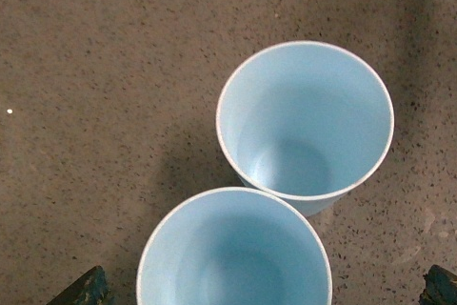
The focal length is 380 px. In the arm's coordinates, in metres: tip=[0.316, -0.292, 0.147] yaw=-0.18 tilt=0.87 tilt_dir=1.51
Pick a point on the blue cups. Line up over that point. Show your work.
Blue cups: at (235, 286)
Spot straight below the gripper: (266, 299)
Offset right in the image ≈ -0.019 m
Offset up in the image ≈ 0.008 m
Image right, in the arm's axes = (cos(yaw), sin(yaw)) = (cos(-0.18), sin(-0.18)) = (0.984, -0.179)
Image up, in the arm's axes = (-sin(yaw), cos(yaw)) = (0.179, 0.984)
Move = offset right × image right + offset up × image up = -0.019 × (0.984, -0.179) + 0.008 × (0.179, 0.984) = (-0.017, 0.011) m
New position = tip + move = (0.316, -0.292) + (-0.017, 0.011) = (0.299, -0.281) m
Distance to move = √((-0.017)² + 0.011²) = 0.02025 m
Already lined up (within 0.02 m)? 0.02025 ≥ 0.02, so no
